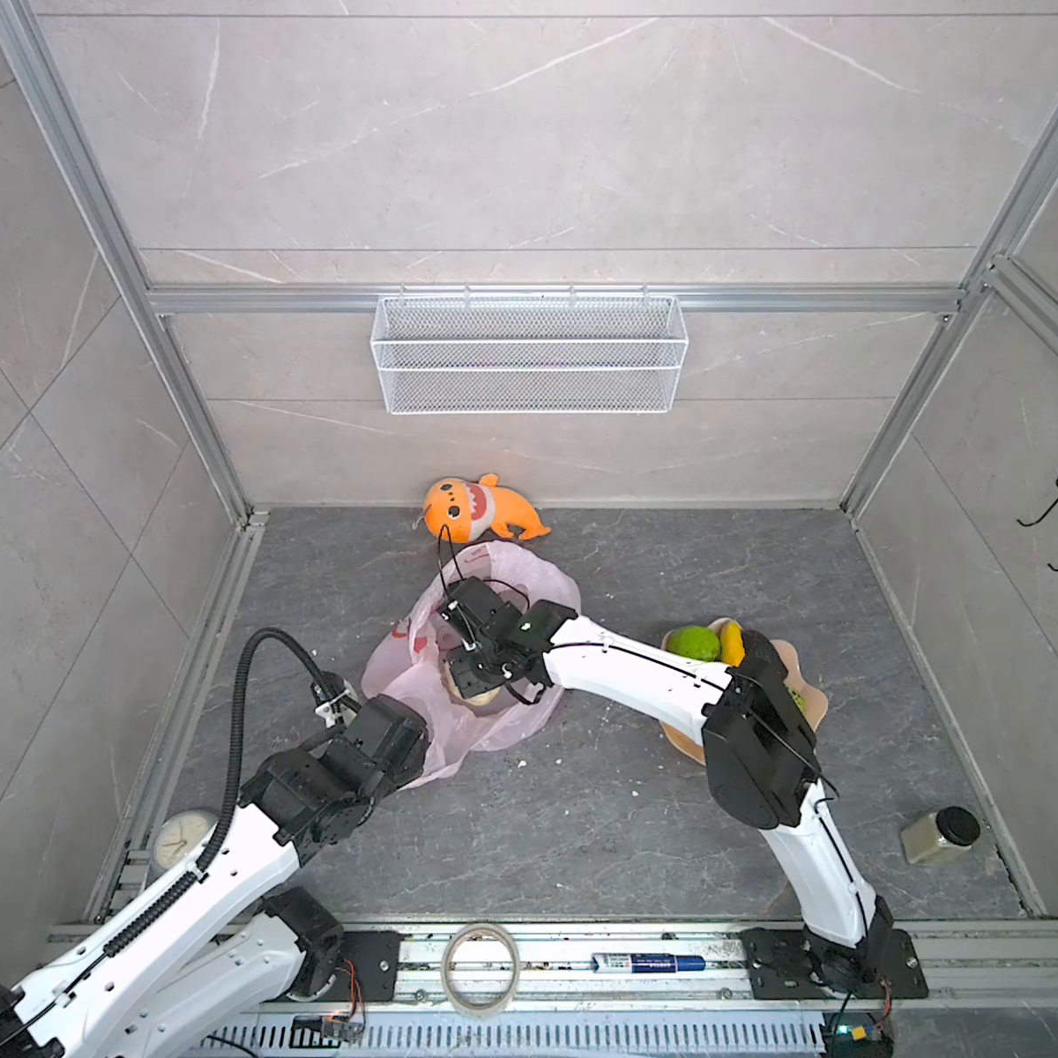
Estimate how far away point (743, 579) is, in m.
1.128
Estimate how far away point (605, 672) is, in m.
0.608
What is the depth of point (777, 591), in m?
1.110
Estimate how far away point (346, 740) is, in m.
0.591
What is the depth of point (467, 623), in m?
0.725
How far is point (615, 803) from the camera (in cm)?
87.8
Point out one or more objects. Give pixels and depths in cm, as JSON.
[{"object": "roll of clear tape", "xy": [479, 927], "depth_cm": 76.4}]
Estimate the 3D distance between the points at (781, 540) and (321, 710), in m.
0.879
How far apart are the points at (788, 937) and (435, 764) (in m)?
0.470
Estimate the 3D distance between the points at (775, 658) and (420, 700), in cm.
51.9
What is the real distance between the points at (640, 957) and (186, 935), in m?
0.516
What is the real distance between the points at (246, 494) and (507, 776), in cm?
75.7
